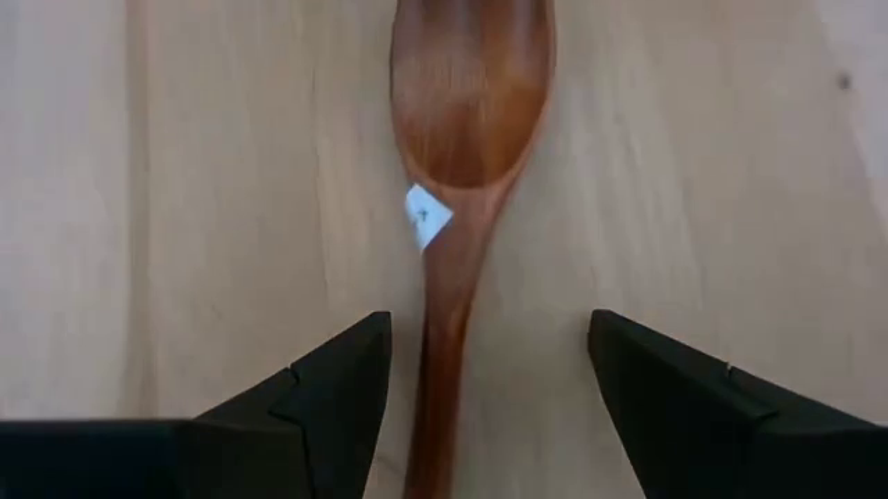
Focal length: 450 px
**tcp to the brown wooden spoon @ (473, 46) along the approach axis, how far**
I'd say 2.7 cm.

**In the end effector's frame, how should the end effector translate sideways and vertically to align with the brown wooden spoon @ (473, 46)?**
Move 0.4 cm left and 6.5 cm up.

